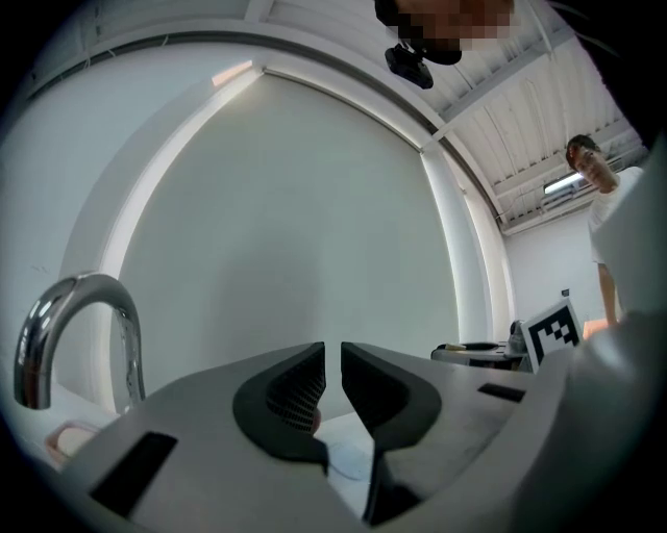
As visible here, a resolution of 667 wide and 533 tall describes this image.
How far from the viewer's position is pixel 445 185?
113.6cm

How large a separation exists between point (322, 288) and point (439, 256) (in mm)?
853

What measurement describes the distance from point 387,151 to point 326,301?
1.15m

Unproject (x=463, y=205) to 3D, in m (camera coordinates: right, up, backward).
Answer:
(1.064, 0.497, -1.032)

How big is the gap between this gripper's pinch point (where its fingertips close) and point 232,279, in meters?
0.37

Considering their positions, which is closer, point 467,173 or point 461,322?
point 461,322

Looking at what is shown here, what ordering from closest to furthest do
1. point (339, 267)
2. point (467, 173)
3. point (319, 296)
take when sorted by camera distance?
point (319, 296) → point (339, 267) → point (467, 173)

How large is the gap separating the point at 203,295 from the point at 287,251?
9.92 inches

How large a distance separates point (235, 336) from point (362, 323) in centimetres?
37.8

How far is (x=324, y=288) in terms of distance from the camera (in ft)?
1.55

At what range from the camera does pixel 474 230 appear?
1007 mm

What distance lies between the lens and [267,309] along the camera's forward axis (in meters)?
0.38

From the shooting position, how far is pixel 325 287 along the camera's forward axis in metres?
0.48

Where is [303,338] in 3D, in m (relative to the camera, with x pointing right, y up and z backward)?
(-0.082, -0.201, -0.404)

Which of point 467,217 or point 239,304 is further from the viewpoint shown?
point 467,217

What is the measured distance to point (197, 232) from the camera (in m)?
0.34

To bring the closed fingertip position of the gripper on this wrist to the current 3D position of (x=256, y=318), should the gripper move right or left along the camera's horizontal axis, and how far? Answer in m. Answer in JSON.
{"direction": "left", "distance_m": 0.202}

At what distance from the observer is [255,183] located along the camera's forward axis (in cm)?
45.7

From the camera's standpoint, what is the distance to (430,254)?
2.801 ft

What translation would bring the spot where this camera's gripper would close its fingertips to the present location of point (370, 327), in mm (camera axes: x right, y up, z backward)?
(118, -159, -402)

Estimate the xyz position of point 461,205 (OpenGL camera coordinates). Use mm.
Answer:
(1032, 490, -1026)

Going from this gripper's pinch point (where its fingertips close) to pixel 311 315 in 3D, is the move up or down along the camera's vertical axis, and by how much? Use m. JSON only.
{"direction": "down", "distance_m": 0.089}

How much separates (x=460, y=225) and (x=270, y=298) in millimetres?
1380

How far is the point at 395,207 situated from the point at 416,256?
0.28m

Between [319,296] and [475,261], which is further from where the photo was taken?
[475,261]

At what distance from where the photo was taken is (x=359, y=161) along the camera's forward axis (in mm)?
754

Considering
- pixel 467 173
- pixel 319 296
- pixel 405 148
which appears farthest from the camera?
pixel 467 173
